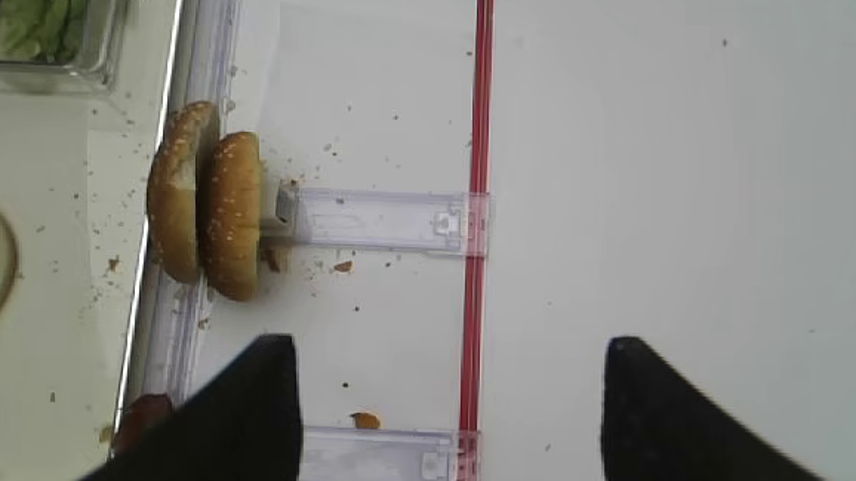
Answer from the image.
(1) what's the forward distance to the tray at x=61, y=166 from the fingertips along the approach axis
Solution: 31.3 cm forward.
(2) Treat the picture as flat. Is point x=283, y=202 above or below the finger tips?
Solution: Above.
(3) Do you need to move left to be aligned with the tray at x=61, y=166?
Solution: yes
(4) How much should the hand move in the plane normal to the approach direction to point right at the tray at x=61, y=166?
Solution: 23.1 cm left, then 7.2 cm down.
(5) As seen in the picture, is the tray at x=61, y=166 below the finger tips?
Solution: No.
